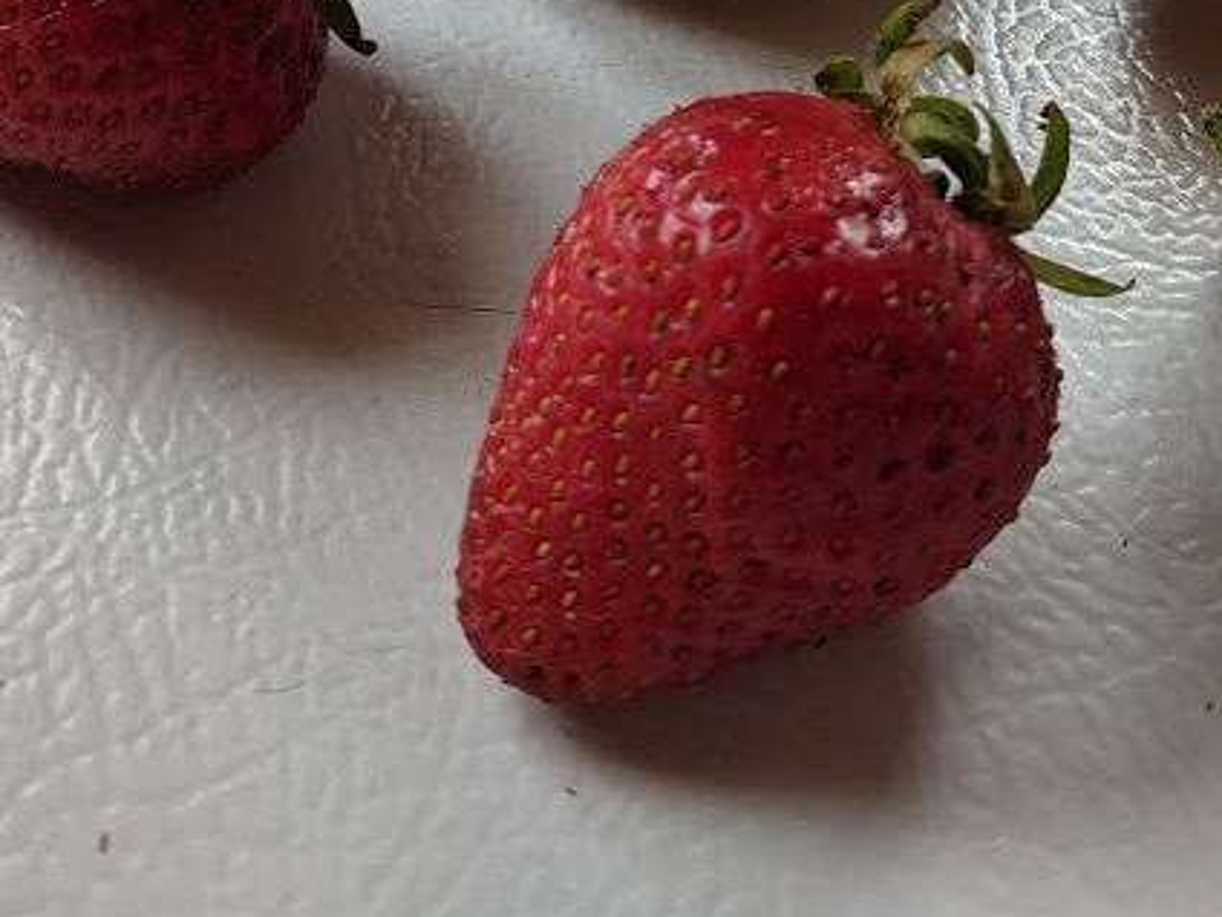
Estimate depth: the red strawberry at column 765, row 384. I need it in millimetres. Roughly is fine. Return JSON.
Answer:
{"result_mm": 226}
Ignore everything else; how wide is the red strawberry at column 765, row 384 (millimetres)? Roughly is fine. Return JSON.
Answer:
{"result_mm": 38}
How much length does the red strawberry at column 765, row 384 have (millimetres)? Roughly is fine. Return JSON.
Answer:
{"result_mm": 58}
